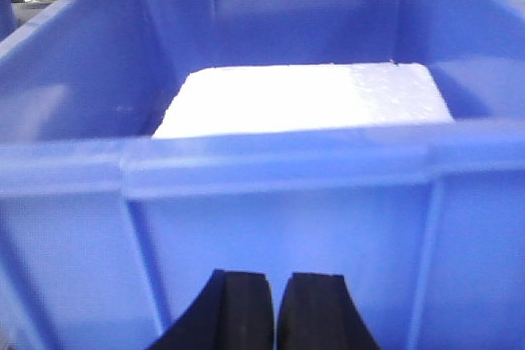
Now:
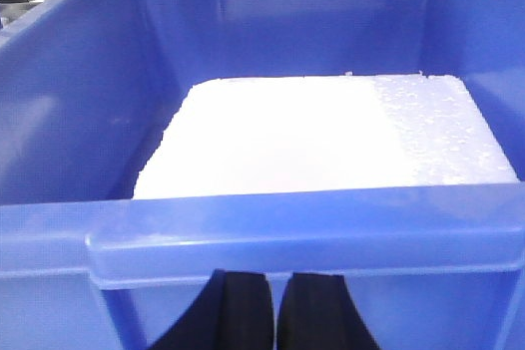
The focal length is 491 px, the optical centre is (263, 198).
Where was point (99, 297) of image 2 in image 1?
[125, 209]
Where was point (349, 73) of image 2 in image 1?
[331, 66]
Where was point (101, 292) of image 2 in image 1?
[127, 204]
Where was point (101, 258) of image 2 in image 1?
[132, 175]
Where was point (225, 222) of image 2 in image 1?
[219, 149]
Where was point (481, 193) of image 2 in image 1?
[405, 129]
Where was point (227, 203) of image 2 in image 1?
[220, 138]
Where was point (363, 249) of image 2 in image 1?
[319, 166]
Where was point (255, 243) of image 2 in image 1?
[241, 162]
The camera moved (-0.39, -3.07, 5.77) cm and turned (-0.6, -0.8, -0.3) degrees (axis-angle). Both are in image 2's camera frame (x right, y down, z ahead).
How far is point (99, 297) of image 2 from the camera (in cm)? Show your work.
In image 1: (125, 209)
Lens distortion: small
With the camera's turn undone = (125, 209) rotated by (0.6, 0.8, 0.3) degrees = (132, 203)
Disparity in y = 203 − 297 = -94 px
Pixels from centre = 203 − 198 = 5 px
Depth = (focal length × move down − pixels from centre × move ahead) ÷ disparity = (491 × (-3.07) − 5 × 5.77) ÷ (-94) = (-1507.37 − 28.85) ÷ (-94) = -1536.22 ÷ (-94) = 16.3 cm
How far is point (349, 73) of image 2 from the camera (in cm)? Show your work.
In image 1: (331, 66)
Lens distortion: small
With the camera's turn undone = (331, 66) rotated by (0.6, 0.8, 0.3) degrees = (339, 61)
Disparity in y = 61 − 73 = -12 px
Pixels from centre = 61 − 198 = -137 px
Depth = (focal length × move down − pixels from centre × move ahead) ÷ disparity = (491 × (-3.07) − (-137) × 5.77) ÷ (-12) = (-1507.37 − (-790.49)) ÷ (-12) = -716.88 ÷ (-12) = 59.7 cm
